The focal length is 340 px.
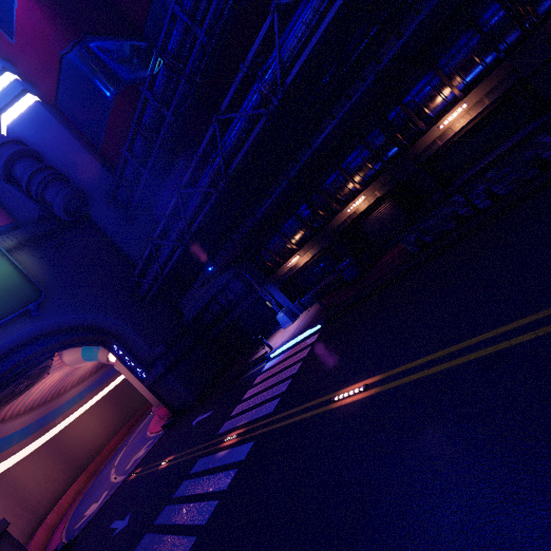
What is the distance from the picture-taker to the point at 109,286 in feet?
86.7

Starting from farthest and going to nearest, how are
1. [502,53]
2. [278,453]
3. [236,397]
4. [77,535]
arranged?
1. [77,535]
2. [236,397]
3. [502,53]
4. [278,453]

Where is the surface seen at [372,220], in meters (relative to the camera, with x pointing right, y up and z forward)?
(4.82, 2.74, 17.75)

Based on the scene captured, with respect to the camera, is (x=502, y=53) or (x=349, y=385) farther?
(x=502, y=53)

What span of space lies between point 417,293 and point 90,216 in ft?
90.6

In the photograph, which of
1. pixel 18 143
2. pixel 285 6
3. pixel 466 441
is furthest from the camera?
pixel 18 143

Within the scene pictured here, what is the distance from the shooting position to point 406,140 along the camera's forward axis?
50.2 feet

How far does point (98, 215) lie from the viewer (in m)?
28.2

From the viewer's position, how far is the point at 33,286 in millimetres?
22464

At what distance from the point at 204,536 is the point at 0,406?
27789mm

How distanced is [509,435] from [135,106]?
29.3 metres

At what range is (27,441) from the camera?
37468 mm

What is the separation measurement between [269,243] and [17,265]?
17.7 m

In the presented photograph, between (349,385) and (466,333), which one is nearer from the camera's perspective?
(466,333)

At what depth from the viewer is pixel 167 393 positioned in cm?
2690

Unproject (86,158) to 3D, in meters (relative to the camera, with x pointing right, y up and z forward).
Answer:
(-16.28, 9.88, 28.49)

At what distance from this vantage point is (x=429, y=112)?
567 inches

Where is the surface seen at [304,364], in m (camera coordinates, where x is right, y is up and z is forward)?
(1.13, -3.68, 13.67)

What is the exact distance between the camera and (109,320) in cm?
2532

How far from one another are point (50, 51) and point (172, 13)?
47.6 ft

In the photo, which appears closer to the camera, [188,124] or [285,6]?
[285,6]

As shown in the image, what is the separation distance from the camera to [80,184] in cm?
2823

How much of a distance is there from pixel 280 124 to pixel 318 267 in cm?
816
